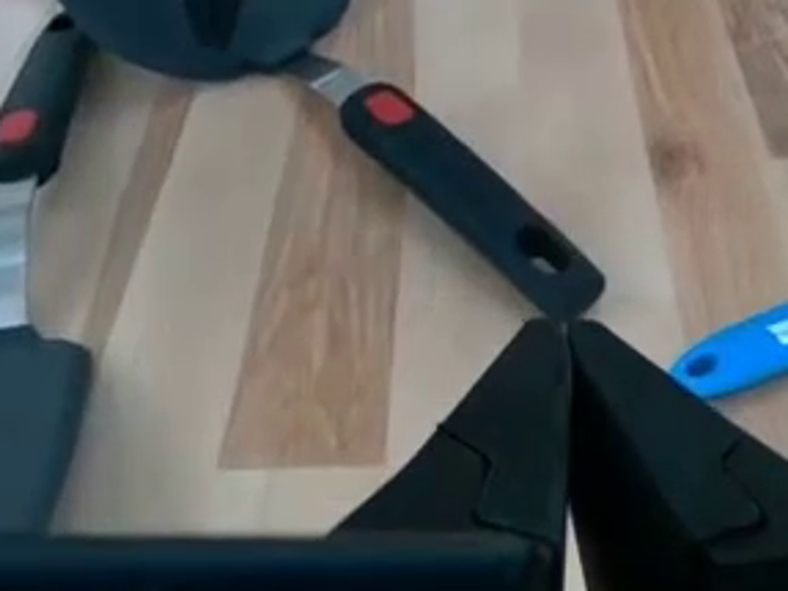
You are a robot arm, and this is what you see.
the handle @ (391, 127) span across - 24 millimeters
